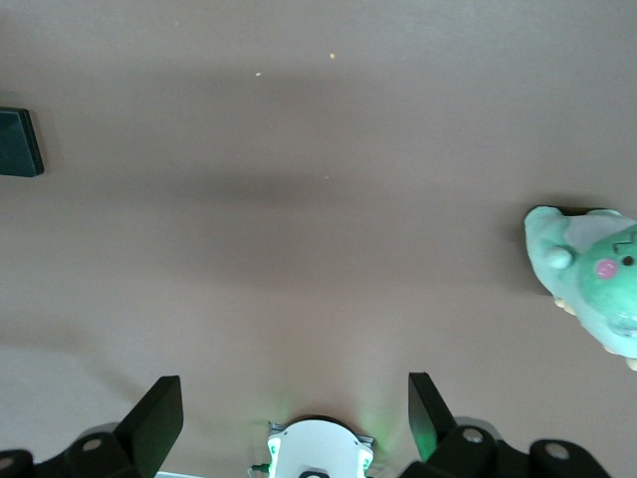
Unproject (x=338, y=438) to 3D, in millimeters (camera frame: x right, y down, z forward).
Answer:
(30, 332, 642)

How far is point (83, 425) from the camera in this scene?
75.3 cm

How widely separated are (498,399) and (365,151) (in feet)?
1.470

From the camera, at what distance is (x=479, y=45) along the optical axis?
385 millimetres

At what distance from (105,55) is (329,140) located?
270mm

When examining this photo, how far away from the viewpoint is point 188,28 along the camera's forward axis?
0.406m

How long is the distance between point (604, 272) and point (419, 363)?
0.318 metres

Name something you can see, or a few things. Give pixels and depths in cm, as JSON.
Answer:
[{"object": "plush toy", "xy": [589, 274], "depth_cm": 34.2}]

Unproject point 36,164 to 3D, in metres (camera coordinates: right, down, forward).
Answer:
(-0.363, -0.097, 0.486)

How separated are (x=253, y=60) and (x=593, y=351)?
0.592 meters

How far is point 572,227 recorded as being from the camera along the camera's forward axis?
0.396 m

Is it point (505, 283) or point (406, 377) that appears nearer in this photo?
point (505, 283)

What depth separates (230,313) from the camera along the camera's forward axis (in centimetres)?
57.9

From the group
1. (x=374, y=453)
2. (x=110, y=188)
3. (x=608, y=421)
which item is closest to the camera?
(x=110, y=188)

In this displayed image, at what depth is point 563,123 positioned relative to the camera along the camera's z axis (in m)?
0.409

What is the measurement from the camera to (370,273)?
20.51 inches

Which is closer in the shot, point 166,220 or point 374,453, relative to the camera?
point 166,220

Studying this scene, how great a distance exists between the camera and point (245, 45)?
1.340 ft
